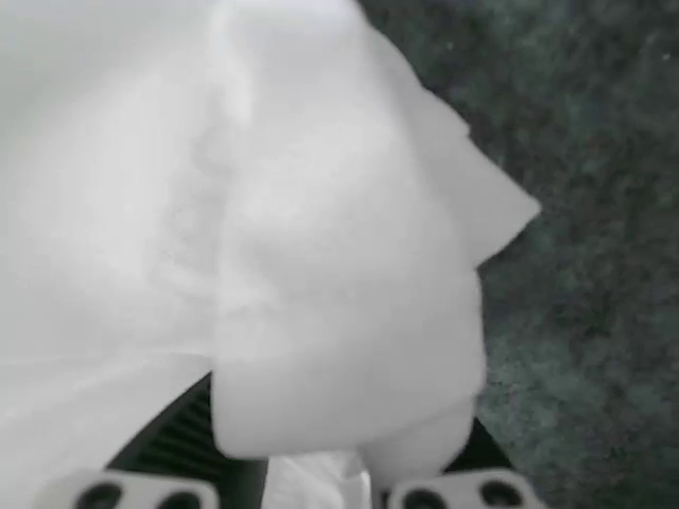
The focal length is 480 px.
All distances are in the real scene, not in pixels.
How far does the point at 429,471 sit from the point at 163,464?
45mm

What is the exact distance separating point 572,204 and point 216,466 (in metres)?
0.091

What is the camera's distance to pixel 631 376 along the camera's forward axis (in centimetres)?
12.8

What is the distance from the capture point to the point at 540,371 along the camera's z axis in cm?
12.8

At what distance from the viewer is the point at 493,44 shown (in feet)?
0.308

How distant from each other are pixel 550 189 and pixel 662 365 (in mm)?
60

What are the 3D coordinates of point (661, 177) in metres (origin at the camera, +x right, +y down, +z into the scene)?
(0.067, -0.017, 0.104)

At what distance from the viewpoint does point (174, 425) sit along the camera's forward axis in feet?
0.285

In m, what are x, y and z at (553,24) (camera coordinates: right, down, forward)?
(0.039, -0.044, 0.091)

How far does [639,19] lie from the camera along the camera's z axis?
91 millimetres

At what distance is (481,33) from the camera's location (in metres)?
0.093

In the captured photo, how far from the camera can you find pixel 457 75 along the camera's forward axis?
0.098m

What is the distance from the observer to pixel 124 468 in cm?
7.7

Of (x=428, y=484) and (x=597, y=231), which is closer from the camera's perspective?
(x=428, y=484)

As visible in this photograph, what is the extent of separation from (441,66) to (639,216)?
0.056 metres

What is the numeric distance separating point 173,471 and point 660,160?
0.369 ft

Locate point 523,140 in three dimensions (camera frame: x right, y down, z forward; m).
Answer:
(0.037, -0.025, 0.103)

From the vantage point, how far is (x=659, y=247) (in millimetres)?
111

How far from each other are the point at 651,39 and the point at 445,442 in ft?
0.284
